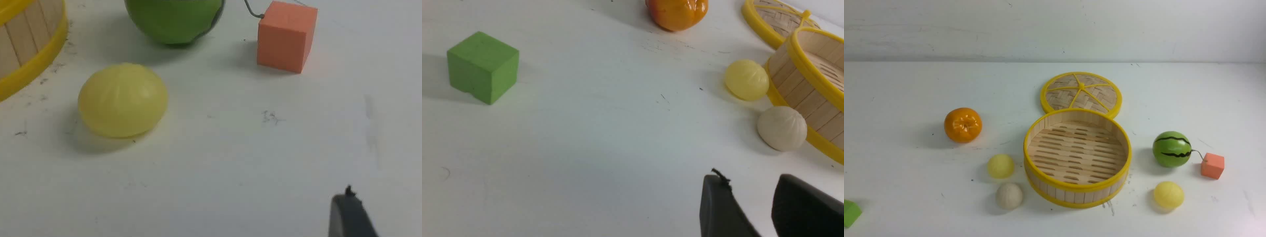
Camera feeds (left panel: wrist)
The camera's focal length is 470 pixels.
the orange cube located at column 286, row 36 depth: 338 millimeters.
distance from camera to the spot at pixel column 103, row 143: 308 millimeters.
Distance (the spot at pixel column 300, row 204, the orange cube located at column 286, row 36): 127 millimeters.
real distance the spot at pixel column 169, row 113 to the spot at pixel column 258, row 0: 163 millimeters.
the spot at pixel column 169, row 113 z-depth: 327 millimeters.
the spot at pixel column 377, row 225/the spot at pixel column 75, row 17 closer to camera: The spot at pixel column 377, row 225.
measured distance the spot at pixel column 377, row 225 to the spot at pixel column 103, row 143: 173 millimeters.
